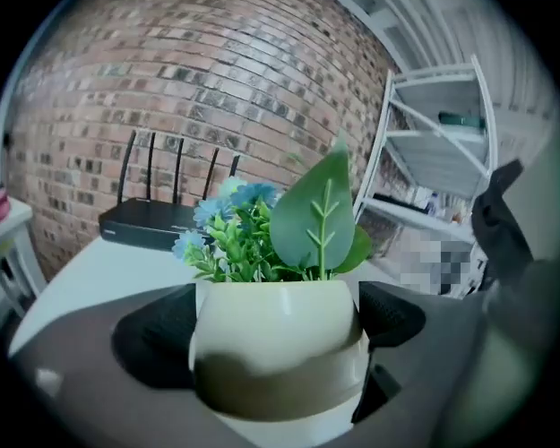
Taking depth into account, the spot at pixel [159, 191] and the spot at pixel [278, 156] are 439mm apart.
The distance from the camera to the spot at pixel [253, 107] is 375mm.
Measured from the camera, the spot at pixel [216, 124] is 358mm away.
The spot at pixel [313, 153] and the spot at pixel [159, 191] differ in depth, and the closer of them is the spot at pixel [159, 191].
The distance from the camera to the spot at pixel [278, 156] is 477mm.
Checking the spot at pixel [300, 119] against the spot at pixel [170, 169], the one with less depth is the spot at pixel [170, 169].
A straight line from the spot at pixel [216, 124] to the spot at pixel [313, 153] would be 388mm long.
